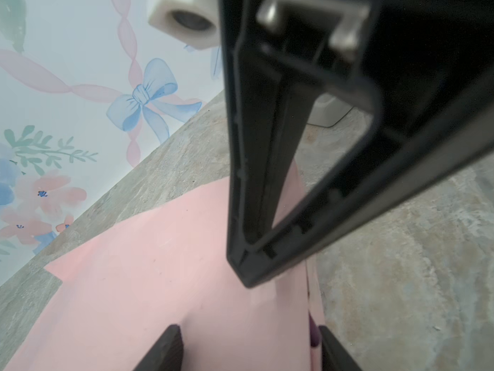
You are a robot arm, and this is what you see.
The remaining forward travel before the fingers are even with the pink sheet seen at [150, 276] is 30 millimeters.
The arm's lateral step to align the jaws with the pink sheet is 52 millimeters left.
